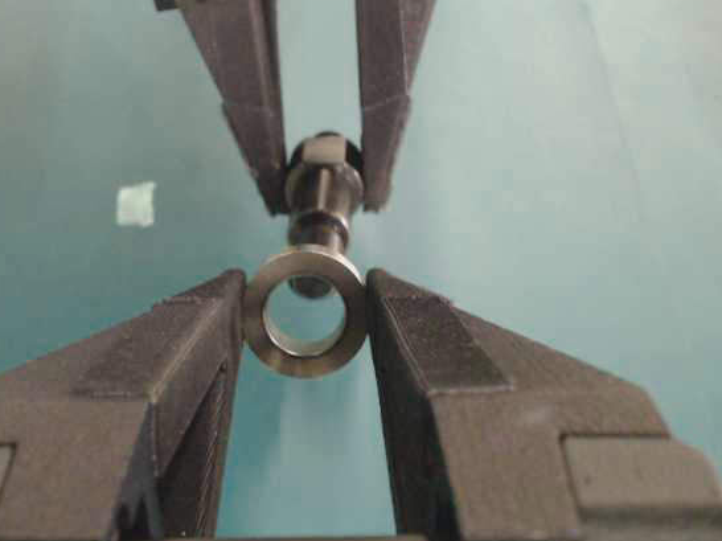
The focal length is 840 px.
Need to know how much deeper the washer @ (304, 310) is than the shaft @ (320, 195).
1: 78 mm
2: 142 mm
1
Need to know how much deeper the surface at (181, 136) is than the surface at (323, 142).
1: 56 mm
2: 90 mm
2
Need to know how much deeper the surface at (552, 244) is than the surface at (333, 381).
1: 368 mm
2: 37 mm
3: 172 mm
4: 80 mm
2
